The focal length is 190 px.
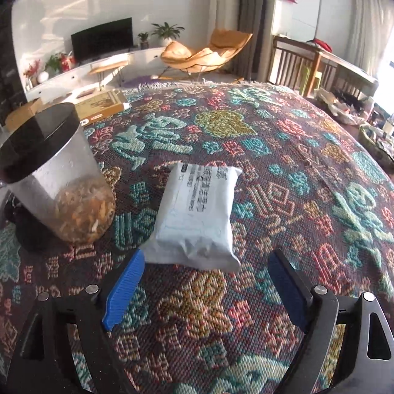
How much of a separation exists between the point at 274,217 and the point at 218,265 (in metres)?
0.085

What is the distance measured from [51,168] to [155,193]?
121 millimetres

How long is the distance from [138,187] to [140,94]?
1.009ft

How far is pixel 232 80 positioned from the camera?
1891 millimetres

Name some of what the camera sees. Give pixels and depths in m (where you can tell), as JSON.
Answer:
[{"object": "clear black-lidded jar", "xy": [61, 182]}, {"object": "white soft plastic packet", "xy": [197, 212], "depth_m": 0.159}]

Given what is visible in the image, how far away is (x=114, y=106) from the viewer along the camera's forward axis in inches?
12.75

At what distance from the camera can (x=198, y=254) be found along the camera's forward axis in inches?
5.69

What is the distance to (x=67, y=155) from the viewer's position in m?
0.107

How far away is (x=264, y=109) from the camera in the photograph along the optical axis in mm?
345

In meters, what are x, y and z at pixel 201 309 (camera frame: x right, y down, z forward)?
(0.003, 0.089, 0.129)

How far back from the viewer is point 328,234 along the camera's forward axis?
6.77 inches

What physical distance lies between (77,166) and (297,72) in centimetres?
219.2

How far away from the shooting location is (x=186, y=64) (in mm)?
1379

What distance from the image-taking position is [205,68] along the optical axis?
1477mm

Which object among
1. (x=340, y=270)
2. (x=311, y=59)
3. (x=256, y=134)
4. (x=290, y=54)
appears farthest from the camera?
(x=290, y=54)

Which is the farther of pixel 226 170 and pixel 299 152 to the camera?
pixel 299 152

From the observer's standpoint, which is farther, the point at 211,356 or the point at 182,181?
the point at 182,181

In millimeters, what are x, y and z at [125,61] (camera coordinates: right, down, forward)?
(-957, -1788, 1851)
